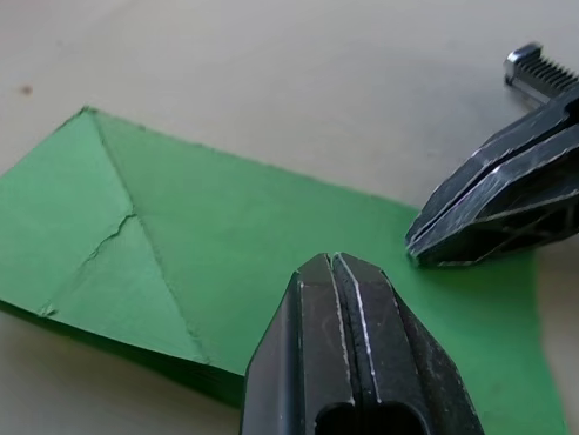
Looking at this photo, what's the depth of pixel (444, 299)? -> 0.113 m
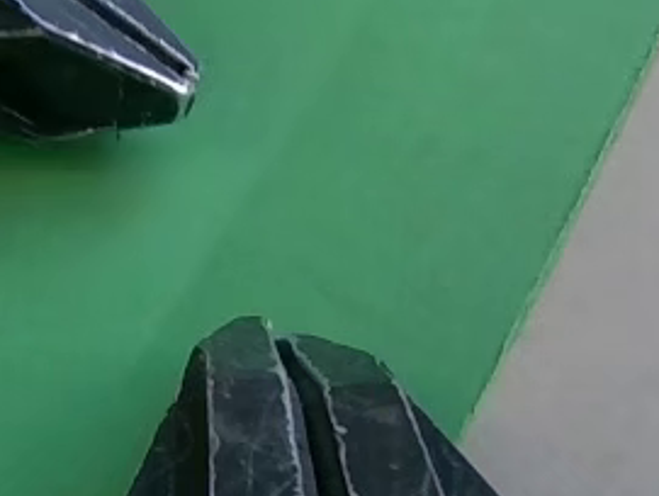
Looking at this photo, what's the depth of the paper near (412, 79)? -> 0.126 m
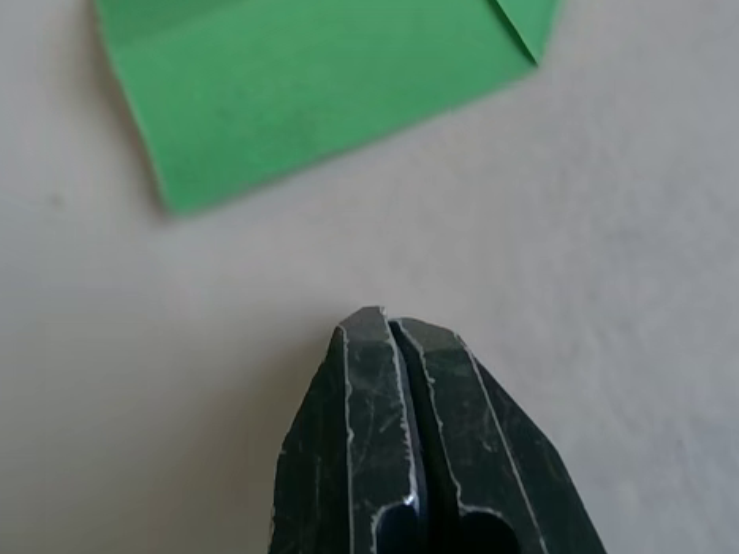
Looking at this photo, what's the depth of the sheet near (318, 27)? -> 0.122 m
